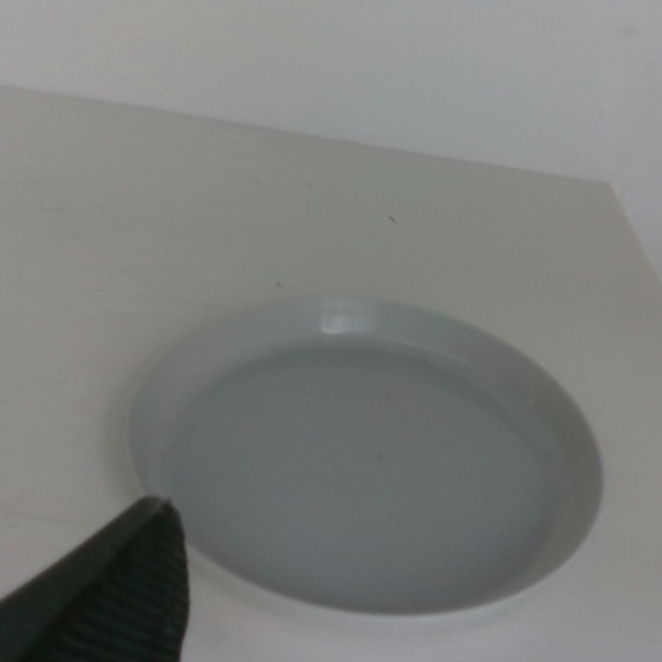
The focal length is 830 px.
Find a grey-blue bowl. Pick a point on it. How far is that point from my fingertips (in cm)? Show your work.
Where the fingertips would meet: pixel (445, 550), depth ≈ 11.9 cm
Grey-blue bowl: pixel (366, 456), depth ≈ 33.9 cm
Forward = object depth − fingertip depth = 33.9 − 11.9 = 22.0 cm
Right of the fingertips ≈ -2.0 cm
Down from the fingertips ≈ 2.1 cm
Distance = √(forward² + right² + down²) = √(22.0² + (-2.0)² + 2.1²) = 22.2 cm
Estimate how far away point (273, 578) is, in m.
0.285
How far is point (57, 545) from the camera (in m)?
0.284
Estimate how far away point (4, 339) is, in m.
0.369
